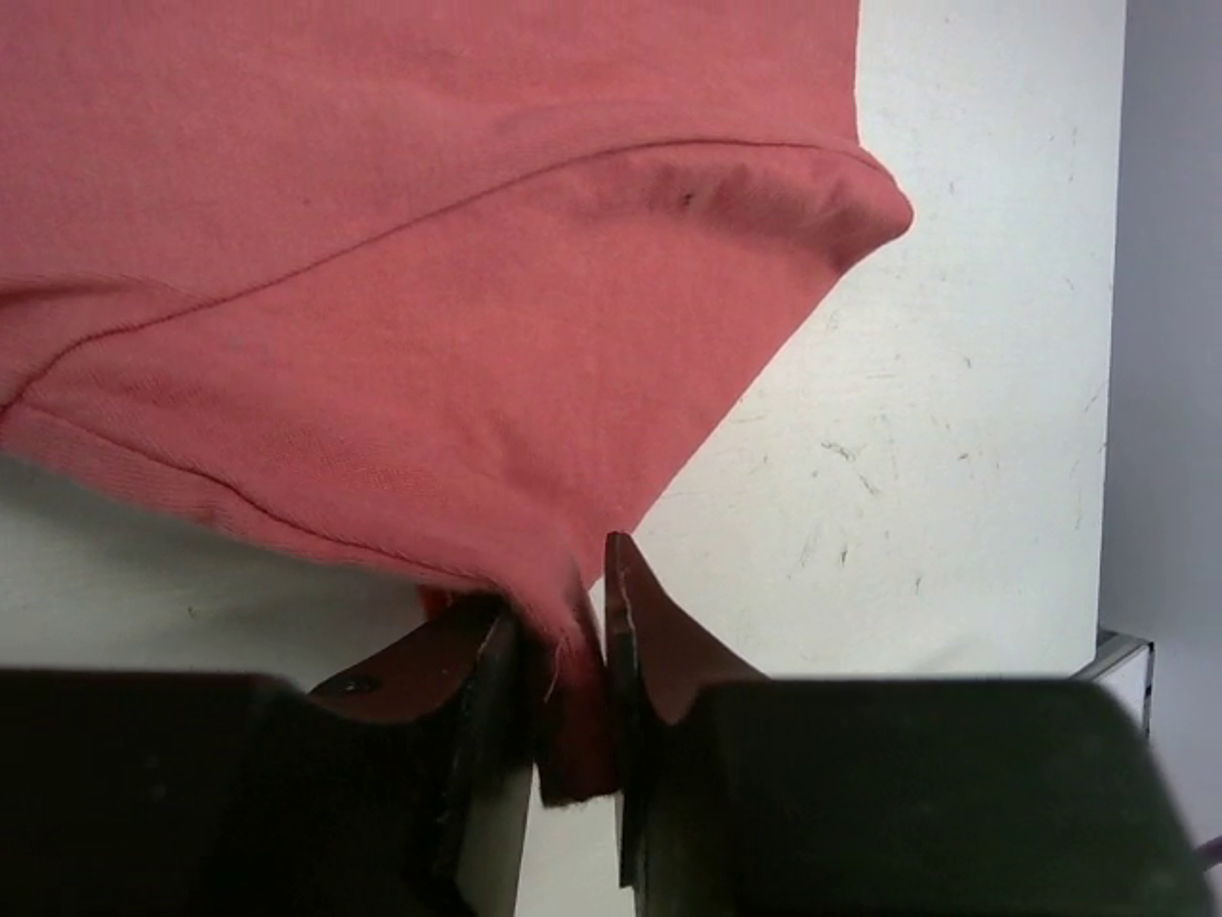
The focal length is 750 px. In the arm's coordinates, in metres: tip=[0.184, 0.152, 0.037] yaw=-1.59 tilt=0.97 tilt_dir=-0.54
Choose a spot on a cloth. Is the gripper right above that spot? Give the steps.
Cloth: at (392, 285)
Where the gripper would land: (513, 533)
Offset right in the image ≈ -0.031 m
Offset up in the image ≈ 0.051 m
Image right, in the arm's axes = (cos(yaw), sin(yaw)) = (cos(-1.59), sin(-1.59)) = (-0.019, -1.000)
Image up, in the arm's axes = (-sin(yaw), cos(yaw)) = (1.000, -0.019)
Move = offset right × image right + offset up × image up = -0.031 × (-0.019, -1.000) + 0.051 × (1.000, -0.019) = (0.052, 0.030) m
Goal = tip + move = (0.184, 0.152) + (0.052, 0.030) = (0.236, 0.182) m
Length of the move = √(0.052² + 0.030²) = 0.060 m
Lined up (within 0.02 m)? 0.060 ≥ 0.02, so no
